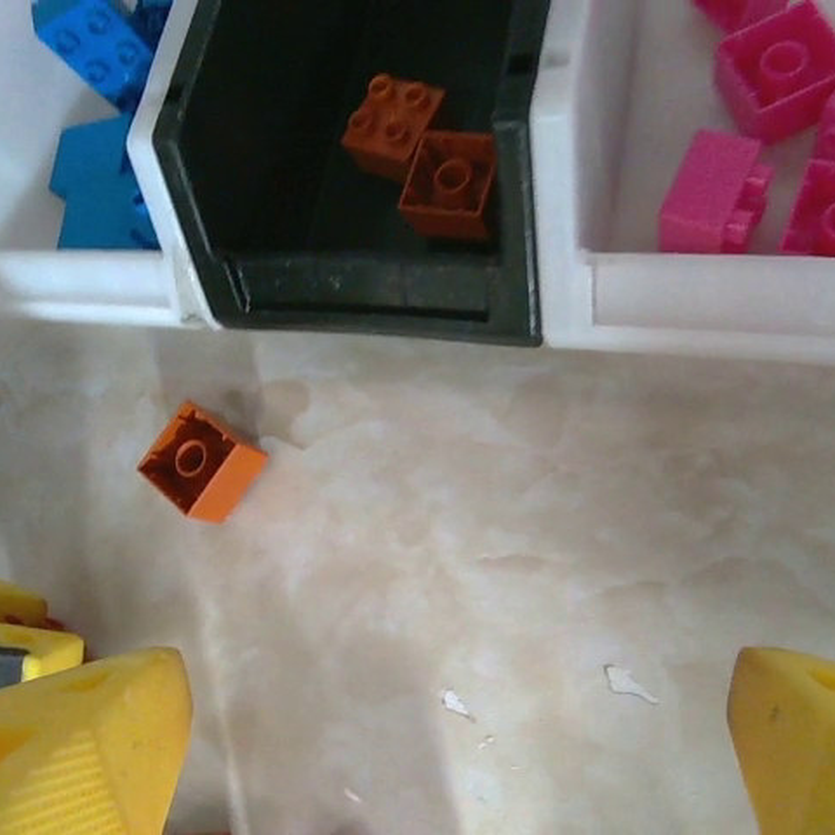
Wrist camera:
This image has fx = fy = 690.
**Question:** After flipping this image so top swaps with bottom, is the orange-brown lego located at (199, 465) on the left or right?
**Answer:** Left.

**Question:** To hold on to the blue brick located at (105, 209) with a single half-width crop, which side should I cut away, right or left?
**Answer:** Right.

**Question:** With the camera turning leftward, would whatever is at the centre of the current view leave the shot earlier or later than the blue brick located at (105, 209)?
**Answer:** Earlier.

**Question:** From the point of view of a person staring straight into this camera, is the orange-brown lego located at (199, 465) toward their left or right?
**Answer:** Right.

